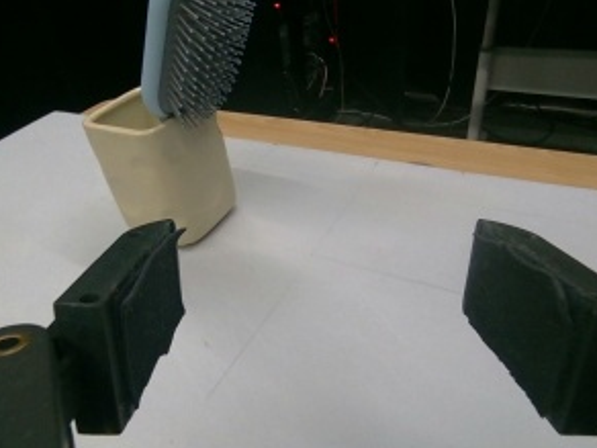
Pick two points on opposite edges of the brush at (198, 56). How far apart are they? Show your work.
Real size: about 6.2 cm
Opposite edges: (145, 51), (239, 60)
Size in the image = sqrt((239 - 145)^2 + (60 - 51)^2) = 94 px
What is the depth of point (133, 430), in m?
0.247
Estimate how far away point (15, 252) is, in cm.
39.5
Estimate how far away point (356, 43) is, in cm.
183.3
